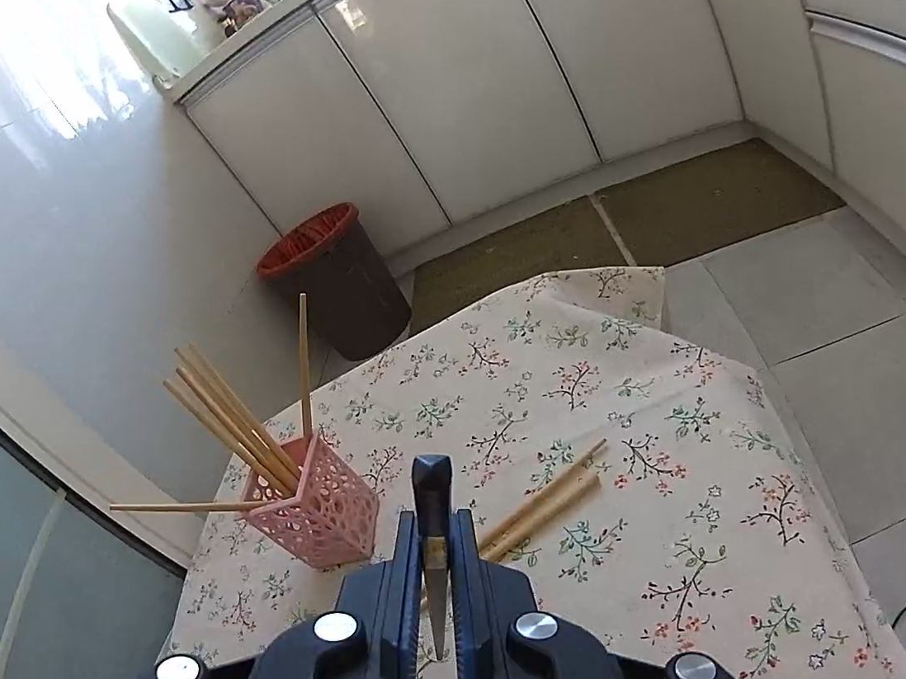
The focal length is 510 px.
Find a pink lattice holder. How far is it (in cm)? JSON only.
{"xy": [327, 523], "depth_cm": 39.7}
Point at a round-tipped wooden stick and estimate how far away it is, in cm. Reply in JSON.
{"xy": [543, 493], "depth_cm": 38.5}
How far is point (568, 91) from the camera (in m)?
0.950
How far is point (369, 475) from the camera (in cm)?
50.0
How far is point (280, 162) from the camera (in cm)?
109.1
